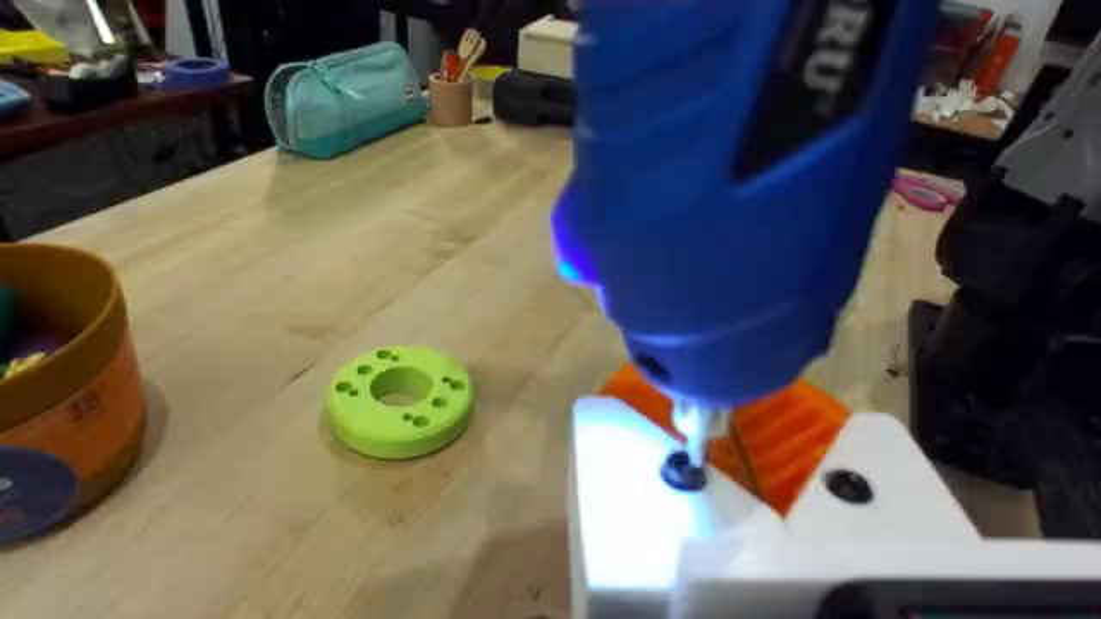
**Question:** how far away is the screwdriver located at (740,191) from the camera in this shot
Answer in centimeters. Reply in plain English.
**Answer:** The distance between the lens and the screwdriver located at (740,191) is 9 centimeters.

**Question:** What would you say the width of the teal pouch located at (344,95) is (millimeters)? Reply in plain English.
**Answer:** Edge to edge, the teal pouch located at (344,95) spans 115 millimeters.

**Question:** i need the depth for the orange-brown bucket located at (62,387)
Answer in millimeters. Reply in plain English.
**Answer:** The camera is separated from the orange-brown bucket located at (62,387) by 280 millimeters.

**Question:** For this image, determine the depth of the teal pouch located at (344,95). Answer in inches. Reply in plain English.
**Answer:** The teal pouch located at (344,95) has a depth from the camera of 29 inches.

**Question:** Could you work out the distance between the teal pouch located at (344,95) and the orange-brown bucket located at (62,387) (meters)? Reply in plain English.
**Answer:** The orange-brown bucket located at (62,387) lies at a distance from the teal pouch located at (344,95) of about 0.53 meters.

